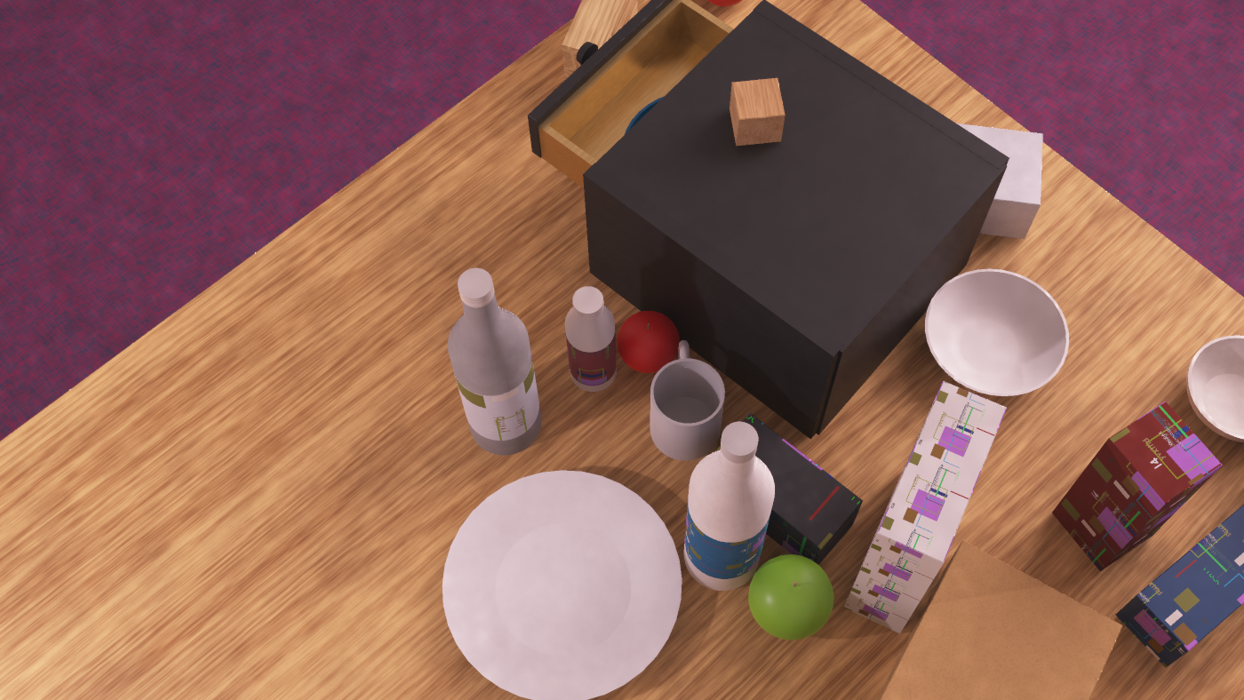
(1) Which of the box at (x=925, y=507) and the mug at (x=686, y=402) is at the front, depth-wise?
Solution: the box
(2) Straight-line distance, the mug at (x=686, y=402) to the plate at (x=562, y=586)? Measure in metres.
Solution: around 0.24 m
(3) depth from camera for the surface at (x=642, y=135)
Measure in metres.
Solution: around 1.41 m
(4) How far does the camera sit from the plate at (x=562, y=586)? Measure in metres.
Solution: around 1.40 m
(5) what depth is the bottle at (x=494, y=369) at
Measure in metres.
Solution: around 1.30 m
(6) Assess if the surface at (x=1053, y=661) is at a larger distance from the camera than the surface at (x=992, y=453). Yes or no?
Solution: no
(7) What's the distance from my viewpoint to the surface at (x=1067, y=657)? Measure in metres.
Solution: around 1.28 m
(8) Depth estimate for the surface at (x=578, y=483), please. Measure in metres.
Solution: around 1.44 m
